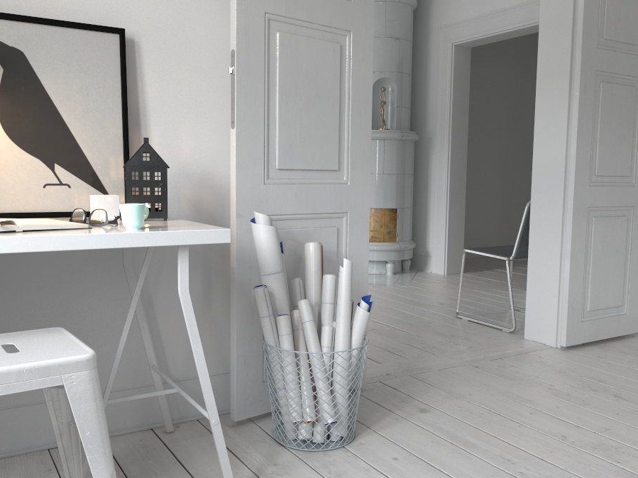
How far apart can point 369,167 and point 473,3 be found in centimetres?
358

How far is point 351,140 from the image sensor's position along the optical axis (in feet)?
8.33

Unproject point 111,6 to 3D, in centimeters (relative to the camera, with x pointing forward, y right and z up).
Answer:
(208, -69, 77)

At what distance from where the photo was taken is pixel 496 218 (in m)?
7.42

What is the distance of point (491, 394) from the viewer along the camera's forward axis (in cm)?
268

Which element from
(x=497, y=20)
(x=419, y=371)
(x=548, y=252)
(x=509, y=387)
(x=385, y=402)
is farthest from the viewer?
(x=497, y=20)

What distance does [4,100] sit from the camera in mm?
1886

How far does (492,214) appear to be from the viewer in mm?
7374

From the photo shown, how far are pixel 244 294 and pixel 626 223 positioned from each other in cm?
240

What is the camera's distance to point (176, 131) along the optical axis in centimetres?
223

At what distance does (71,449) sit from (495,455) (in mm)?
1326

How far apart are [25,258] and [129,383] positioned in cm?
57

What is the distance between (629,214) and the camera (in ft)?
11.8

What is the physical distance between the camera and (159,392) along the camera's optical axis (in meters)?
1.93

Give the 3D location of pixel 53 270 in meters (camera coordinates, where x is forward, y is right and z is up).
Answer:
(2.06, -0.87, -0.10)

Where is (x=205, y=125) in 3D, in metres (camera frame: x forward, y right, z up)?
(2.29, -0.41, 0.41)

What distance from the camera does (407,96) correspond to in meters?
5.87

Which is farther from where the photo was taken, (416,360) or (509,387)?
(416,360)

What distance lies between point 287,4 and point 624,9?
2.10 metres

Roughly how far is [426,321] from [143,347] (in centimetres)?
223

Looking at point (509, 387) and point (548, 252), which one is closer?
point (509, 387)

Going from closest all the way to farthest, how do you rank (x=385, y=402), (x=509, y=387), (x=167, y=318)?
1. (x=167, y=318)
2. (x=385, y=402)
3. (x=509, y=387)

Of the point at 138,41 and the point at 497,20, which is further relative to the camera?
the point at 497,20
